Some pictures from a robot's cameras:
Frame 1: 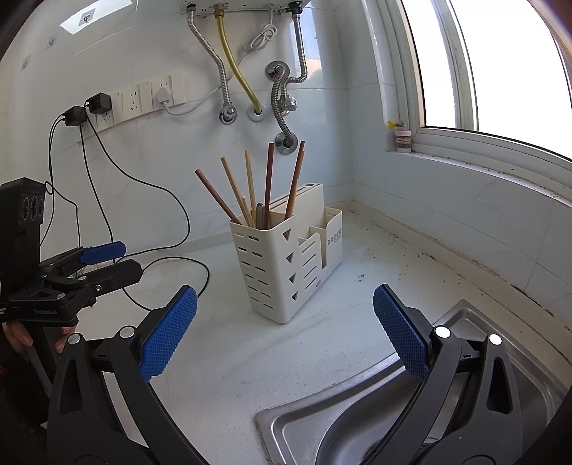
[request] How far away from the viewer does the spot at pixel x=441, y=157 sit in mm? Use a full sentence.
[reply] Looking through the camera, the spot at pixel x=441, y=157 is about 401 mm away.
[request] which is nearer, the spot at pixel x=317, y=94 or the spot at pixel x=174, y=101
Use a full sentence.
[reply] Between the spot at pixel x=317, y=94 and the spot at pixel x=174, y=101, the lens is nearest to the spot at pixel x=174, y=101.
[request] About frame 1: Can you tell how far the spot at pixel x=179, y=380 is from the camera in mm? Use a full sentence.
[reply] The estimated depth of the spot at pixel x=179, y=380 from the camera is 237 mm.
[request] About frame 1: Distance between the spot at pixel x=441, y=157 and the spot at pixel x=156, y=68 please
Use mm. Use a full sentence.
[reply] From the spot at pixel x=441, y=157 to the spot at pixel x=156, y=68 it is 736 mm.
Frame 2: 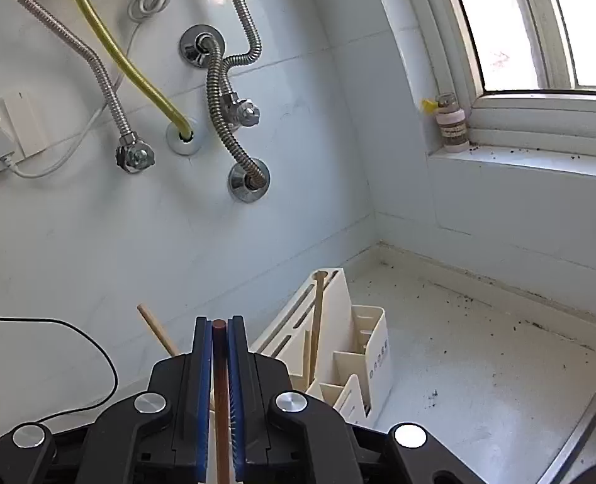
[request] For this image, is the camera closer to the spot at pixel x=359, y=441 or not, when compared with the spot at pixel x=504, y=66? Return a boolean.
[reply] True
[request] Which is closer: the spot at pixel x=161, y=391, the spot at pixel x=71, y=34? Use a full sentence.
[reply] Comparing the spot at pixel x=161, y=391 and the spot at pixel x=71, y=34, the smaller distance from the camera belongs to the spot at pixel x=161, y=391.
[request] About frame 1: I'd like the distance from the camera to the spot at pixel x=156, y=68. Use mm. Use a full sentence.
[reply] The spot at pixel x=156, y=68 lies at roughly 381 mm from the camera.
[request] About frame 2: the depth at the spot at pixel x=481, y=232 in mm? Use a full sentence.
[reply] Measured from the camera, the spot at pixel x=481, y=232 is 516 mm away.
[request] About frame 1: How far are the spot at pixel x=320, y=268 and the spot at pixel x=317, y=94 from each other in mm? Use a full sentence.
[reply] Measured point to point, the spot at pixel x=320, y=268 and the spot at pixel x=317, y=94 are 485 mm apart.
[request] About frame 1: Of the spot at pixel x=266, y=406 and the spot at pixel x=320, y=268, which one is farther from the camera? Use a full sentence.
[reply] Between the spot at pixel x=320, y=268 and the spot at pixel x=266, y=406, the object deeper in the scene is the spot at pixel x=320, y=268.
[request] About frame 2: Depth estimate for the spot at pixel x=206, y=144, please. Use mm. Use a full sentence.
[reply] Measured from the camera, the spot at pixel x=206, y=144 is 517 mm away.
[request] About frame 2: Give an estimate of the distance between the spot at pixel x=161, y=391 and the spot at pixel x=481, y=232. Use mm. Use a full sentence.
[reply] The straight-line distance between the spot at pixel x=161, y=391 and the spot at pixel x=481, y=232 is 530 mm.
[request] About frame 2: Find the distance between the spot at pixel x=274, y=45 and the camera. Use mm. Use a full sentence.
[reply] The scene depth at the spot at pixel x=274, y=45 is 538 mm.
